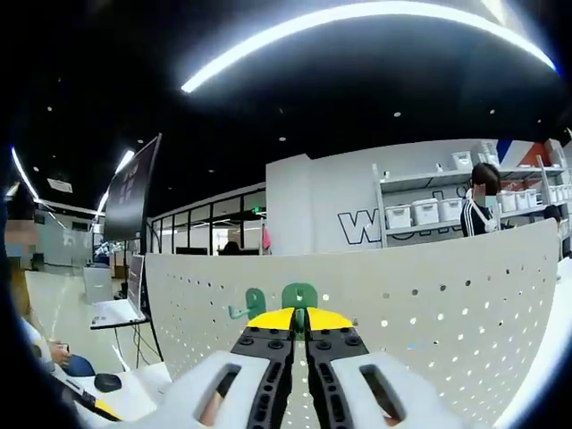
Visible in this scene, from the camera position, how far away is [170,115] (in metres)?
1.74

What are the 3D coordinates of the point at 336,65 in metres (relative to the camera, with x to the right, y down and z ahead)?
(0.390, -1.517, 1.370)

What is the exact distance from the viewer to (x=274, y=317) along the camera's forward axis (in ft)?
0.29

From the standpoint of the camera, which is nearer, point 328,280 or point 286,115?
point 328,280

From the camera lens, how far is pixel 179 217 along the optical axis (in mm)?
4745

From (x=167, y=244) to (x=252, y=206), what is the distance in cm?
331.0

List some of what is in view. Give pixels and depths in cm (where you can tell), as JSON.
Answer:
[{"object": "green hook assembly", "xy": [299, 295], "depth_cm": 12.4}, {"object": "fixed green hook", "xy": [250, 304], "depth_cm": 18.7}, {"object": "plate", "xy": [429, 304], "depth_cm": 11.7}, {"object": "standing person", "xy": [487, 192]}, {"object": "dark screen", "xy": [134, 192]}]

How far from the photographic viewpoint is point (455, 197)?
1976 millimetres

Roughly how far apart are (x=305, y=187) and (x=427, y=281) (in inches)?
106.54

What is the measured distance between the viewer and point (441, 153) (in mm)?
2105

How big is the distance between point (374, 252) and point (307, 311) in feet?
0.24

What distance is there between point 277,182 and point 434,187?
237.7 cm

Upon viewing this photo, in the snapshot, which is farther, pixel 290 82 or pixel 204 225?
pixel 204 225

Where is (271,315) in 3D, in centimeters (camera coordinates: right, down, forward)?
(-1.4, 5.1, 9.1)

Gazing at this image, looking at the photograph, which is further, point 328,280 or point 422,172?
point 422,172

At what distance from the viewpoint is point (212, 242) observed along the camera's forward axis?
422.8 centimetres

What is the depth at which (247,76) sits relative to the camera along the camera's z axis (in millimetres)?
1486

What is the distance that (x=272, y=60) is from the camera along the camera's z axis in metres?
1.32
